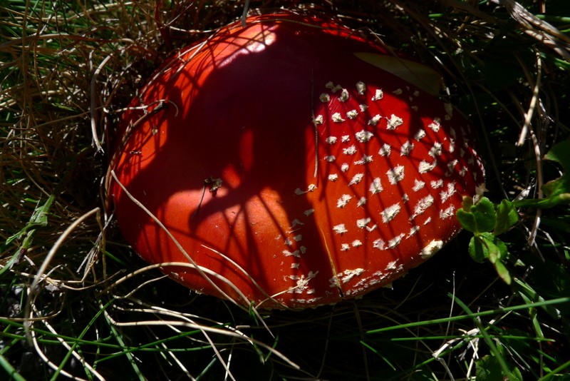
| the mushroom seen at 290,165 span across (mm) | 137 |
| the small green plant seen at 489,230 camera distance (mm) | 278 |
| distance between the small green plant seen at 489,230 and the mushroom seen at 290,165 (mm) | 76 |
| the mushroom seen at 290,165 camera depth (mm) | 279 |
